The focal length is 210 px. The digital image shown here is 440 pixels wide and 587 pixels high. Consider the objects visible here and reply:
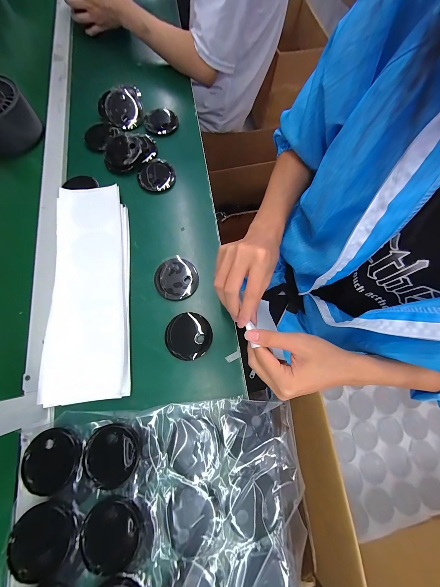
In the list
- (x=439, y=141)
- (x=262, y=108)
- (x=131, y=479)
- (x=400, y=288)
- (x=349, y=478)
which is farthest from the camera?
(x=262, y=108)

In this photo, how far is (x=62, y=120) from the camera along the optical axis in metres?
0.585

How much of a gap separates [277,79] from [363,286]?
4.850 ft

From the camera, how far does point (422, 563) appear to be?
1.646 feet

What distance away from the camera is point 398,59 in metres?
0.171

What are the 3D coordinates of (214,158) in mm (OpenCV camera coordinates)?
(-23, -536, 850)

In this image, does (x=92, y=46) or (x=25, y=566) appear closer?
(x=25, y=566)

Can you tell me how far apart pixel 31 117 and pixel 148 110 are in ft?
0.795

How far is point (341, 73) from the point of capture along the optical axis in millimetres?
235

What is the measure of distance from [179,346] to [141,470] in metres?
0.175

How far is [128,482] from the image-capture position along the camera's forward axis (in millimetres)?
296

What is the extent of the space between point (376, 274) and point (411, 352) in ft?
0.327

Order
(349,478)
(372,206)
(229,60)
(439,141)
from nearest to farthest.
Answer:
1. (439,141)
2. (372,206)
3. (229,60)
4. (349,478)

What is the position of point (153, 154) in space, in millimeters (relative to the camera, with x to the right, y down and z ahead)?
(-147, -307, 472)

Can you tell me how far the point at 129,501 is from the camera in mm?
291

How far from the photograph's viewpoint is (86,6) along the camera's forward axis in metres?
0.532

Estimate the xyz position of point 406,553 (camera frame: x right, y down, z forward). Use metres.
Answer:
(0.457, 0.638, 0.526)

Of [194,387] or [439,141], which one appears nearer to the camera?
[439,141]

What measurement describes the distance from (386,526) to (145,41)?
4.799 ft

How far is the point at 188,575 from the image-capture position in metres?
0.269

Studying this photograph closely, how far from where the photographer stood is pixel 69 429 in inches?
12.40

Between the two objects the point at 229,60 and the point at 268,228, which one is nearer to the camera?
the point at 268,228

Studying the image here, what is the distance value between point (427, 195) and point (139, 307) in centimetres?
39.4
